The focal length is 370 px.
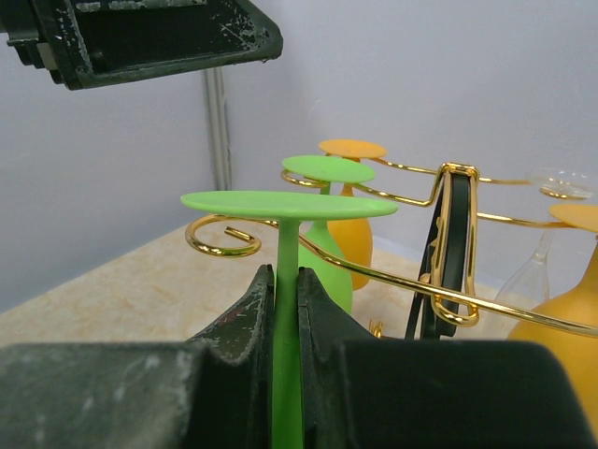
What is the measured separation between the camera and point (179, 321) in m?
0.53

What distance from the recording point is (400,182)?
2.192ft

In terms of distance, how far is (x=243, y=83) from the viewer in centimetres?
78.7

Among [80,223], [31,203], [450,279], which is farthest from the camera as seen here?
[80,223]

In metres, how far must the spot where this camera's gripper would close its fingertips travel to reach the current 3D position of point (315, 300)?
0.04

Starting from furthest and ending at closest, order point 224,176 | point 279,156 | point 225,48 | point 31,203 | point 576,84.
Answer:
point 224,176
point 279,156
point 31,203
point 576,84
point 225,48

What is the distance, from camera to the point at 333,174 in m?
0.28

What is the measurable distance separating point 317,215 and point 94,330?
514 mm

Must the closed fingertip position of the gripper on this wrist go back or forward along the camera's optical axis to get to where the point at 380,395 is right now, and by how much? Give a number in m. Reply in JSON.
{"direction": "back", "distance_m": 0.115}

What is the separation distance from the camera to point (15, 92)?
54.1 centimetres

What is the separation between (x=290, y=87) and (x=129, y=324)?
0.52m

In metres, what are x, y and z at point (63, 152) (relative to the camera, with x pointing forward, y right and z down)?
(0.616, -0.401, -0.127)

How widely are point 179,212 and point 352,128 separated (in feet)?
1.44

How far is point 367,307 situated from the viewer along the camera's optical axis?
561mm

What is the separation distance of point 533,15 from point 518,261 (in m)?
0.36

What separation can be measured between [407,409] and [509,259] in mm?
666

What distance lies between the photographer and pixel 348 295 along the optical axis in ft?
1.07

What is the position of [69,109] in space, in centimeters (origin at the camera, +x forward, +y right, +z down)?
(60.6, -38.4, -19.7)

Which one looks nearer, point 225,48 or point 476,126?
point 225,48

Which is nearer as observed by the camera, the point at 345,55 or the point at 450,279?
the point at 450,279

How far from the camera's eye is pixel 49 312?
21.49 inches

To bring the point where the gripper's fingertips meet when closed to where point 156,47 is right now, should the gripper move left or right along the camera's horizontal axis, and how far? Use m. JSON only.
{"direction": "left", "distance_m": 0.050}

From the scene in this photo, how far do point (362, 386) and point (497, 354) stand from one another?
0.01 meters

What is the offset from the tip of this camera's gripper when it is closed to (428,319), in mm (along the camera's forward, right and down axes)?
(71, 82, 35)

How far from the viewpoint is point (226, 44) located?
15.0 cm

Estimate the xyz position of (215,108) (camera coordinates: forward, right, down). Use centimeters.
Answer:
(82.9, -18.9, -26.9)
